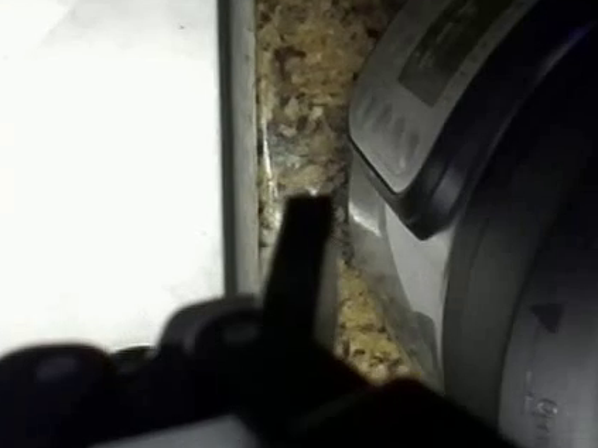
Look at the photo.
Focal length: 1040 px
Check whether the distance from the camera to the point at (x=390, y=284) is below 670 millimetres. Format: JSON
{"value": true}
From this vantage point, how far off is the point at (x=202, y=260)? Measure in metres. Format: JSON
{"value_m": 0.648}
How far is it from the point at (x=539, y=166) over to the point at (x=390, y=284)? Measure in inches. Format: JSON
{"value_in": 5.0}
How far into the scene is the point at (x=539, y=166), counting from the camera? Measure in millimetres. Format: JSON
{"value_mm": 267}
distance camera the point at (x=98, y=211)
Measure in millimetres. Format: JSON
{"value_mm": 630}
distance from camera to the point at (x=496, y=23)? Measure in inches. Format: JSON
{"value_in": 12.3}
